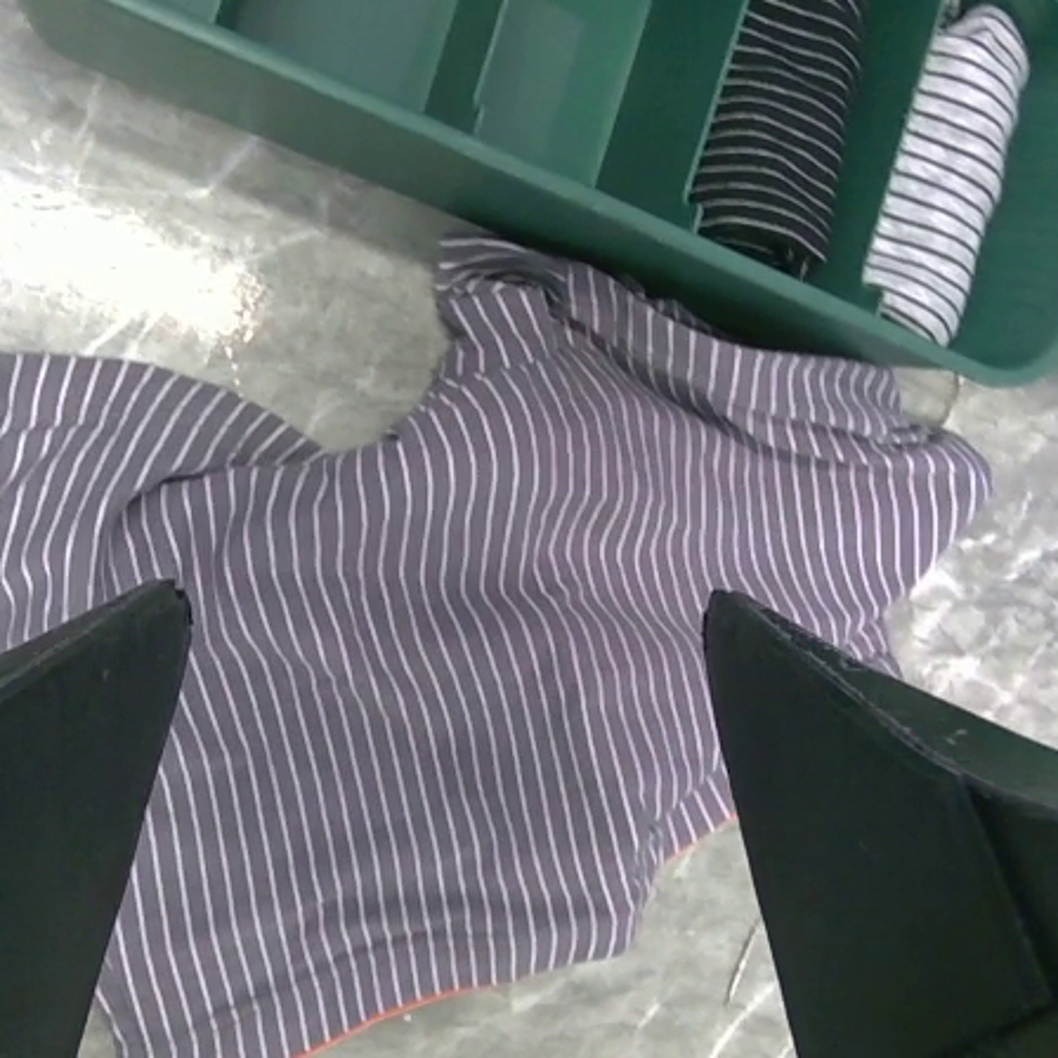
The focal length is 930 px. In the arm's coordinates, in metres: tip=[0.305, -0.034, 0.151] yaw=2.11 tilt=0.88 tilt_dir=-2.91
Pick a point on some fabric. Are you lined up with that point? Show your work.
Fabric: at (771, 166)
Going straight down, the gripper lands at: (318, 534)
Gap right in the image ≈ 0.113 m
Gap up in the image ≈ 0.101 m
Image right, in the arm's axes = (cos(yaw), sin(yaw)) = (cos(2.11), sin(2.11)) = (-0.513, 0.858)
Image up, in the arm's axes = (-sin(yaw), cos(yaw)) = (-0.858, -0.513)
Move = gap right * image right + gap up * image up = 0.113 * (-0.513, 0.858) + 0.101 * (-0.858, -0.513) = (-0.145, 0.045) m
Goal = tip + move = (0.305, -0.034) + (-0.145, 0.045) = (0.160, 0.011) m
Length of the move = sqrt((-0.145)^2 + 0.045^2) = 0.152 m
Lined up (within 0.02 m)? 0.152 >= 0.02, so no
